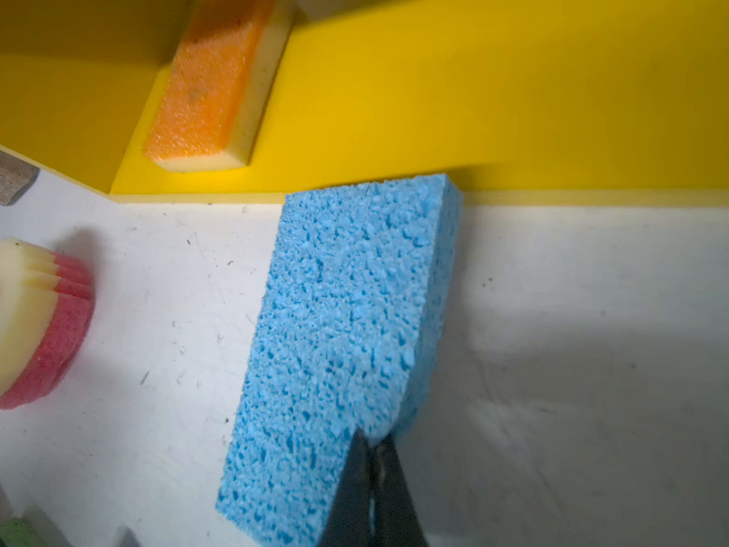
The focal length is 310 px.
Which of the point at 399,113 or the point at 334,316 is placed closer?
the point at 334,316

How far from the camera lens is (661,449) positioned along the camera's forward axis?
0.088 metres

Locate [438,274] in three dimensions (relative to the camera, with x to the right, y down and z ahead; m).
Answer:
(0.024, 0.000, 0.098)

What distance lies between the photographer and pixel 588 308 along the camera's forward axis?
4.10 inches

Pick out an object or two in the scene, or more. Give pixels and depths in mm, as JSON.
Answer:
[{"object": "blue sponge", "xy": [347, 332], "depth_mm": 102}, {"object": "orange sponge", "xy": [206, 90], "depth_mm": 177}]

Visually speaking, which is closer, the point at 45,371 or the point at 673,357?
the point at 673,357

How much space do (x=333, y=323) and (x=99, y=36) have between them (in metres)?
0.266

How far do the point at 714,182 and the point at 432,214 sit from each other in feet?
0.281

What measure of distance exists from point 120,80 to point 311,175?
190 millimetres

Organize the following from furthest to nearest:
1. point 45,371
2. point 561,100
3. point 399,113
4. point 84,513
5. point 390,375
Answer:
1. point 45,371
2. point 84,513
3. point 399,113
4. point 561,100
5. point 390,375

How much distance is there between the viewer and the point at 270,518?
10.3 cm

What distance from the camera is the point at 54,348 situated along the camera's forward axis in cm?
20.1

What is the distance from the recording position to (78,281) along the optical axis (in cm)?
22.0

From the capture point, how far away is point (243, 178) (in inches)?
6.89

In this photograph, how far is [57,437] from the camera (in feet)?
0.644

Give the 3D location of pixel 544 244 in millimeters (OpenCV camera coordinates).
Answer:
(69, -11, 115)

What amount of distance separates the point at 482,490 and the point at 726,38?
16.3 centimetres

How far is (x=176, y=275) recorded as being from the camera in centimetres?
19.4
